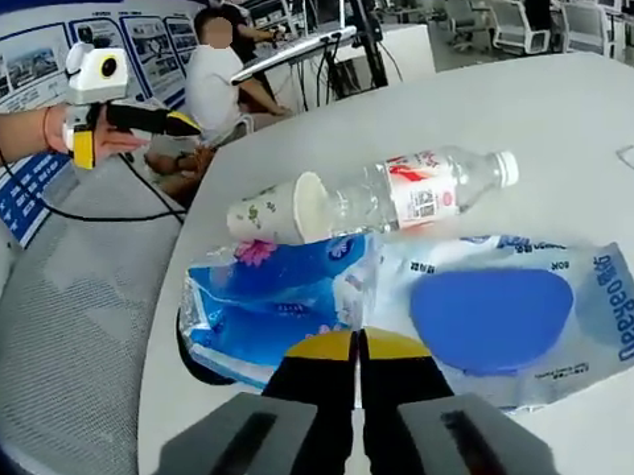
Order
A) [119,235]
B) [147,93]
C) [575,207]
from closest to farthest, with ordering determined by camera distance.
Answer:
[575,207]
[119,235]
[147,93]

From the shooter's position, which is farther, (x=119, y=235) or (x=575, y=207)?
(x=119, y=235)

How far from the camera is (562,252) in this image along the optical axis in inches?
5.77

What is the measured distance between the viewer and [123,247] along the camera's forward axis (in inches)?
11.37

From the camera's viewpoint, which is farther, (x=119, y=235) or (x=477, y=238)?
(x=119, y=235)

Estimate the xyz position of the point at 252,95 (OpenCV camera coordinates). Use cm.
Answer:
(-39.5, -80.9, 144.4)

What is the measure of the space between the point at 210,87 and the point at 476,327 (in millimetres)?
1549

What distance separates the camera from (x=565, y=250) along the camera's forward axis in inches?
5.77

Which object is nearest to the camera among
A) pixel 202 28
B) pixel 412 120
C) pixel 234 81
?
pixel 412 120

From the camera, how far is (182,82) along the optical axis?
2660 millimetres

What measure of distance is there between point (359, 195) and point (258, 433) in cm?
18.5

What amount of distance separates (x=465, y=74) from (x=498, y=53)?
384.6 cm

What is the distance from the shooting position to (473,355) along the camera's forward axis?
0.435 feet

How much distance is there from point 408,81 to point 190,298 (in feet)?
1.921

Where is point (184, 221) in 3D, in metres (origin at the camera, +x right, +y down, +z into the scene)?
(-0.207, -0.020, 0.398)

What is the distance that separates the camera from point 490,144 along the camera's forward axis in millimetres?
271

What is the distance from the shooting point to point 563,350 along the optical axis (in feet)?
0.338

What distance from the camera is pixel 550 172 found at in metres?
0.206

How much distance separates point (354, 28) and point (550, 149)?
41.9 cm

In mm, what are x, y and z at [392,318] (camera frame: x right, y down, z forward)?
(51, 57, 183)

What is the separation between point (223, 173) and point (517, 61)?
0.740 metres

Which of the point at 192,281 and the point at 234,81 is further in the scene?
the point at 234,81

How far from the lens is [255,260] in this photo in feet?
0.589
